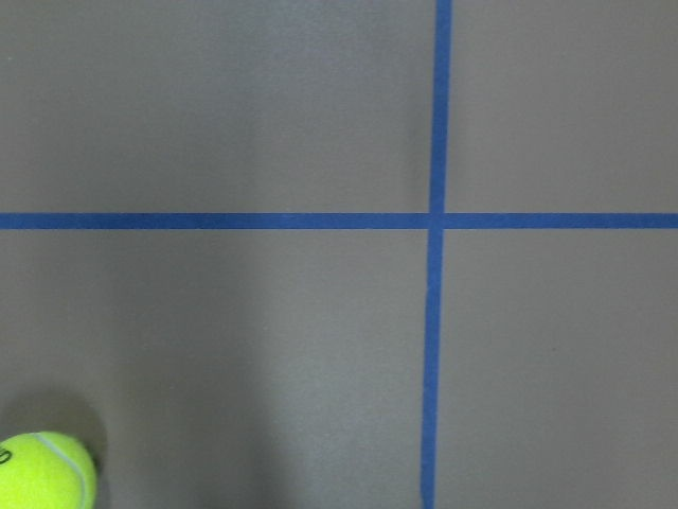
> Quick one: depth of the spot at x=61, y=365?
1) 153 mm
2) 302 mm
2
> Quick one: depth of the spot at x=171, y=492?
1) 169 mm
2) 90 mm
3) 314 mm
3
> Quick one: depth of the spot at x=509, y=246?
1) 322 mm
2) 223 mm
1
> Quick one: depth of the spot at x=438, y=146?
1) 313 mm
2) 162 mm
1
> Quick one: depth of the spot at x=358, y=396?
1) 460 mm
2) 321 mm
2
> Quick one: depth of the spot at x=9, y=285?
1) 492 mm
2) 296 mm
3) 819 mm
2
